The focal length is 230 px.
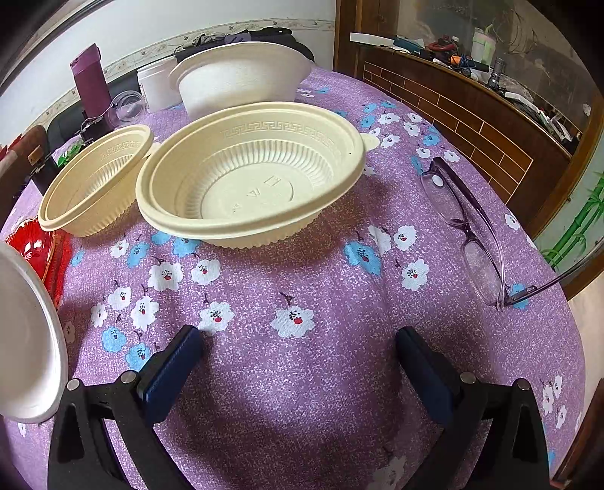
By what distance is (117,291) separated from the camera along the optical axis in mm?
120

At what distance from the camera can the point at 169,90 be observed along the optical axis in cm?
29.6

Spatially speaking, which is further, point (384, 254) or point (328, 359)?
point (384, 254)

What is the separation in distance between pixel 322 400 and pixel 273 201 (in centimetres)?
13.0

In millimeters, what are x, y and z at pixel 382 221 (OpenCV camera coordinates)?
(56, -26, 147)

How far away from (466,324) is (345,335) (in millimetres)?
74

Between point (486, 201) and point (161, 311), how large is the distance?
271mm

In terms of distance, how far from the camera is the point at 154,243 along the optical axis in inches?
5.56

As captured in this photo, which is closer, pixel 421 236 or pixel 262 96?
pixel 421 236

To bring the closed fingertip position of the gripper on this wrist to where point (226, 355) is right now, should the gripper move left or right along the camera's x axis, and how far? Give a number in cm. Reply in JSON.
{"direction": "left", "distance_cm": 3.6}

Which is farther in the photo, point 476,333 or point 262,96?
point 262,96

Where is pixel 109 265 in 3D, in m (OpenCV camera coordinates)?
(-0.141, 0.004, 0.131)

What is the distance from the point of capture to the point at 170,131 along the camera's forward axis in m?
0.245

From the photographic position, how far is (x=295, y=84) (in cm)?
17.8

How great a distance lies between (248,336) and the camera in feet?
0.358

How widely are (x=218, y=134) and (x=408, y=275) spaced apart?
0.590ft

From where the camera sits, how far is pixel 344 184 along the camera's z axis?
0.103 meters

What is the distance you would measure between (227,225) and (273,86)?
154mm

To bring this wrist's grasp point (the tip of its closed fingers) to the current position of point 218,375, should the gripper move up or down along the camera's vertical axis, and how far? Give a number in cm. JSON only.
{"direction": "down", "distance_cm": 1.9}

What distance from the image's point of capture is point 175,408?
0.085 meters

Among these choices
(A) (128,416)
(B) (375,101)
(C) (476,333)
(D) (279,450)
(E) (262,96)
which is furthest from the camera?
(B) (375,101)

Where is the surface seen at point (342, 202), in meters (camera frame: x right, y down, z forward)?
(0.031, -0.040, 0.156)

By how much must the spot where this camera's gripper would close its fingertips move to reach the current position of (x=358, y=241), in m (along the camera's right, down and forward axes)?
(0.035, -0.048, 0.009)

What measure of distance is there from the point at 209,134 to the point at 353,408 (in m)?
0.212

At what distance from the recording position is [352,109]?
0.244 m

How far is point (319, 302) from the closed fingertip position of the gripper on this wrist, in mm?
20

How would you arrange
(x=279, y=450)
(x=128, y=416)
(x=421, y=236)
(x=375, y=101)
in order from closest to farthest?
(x=128, y=416), (x=279, y=450), (x=421, y=236), (x=375, y=101)
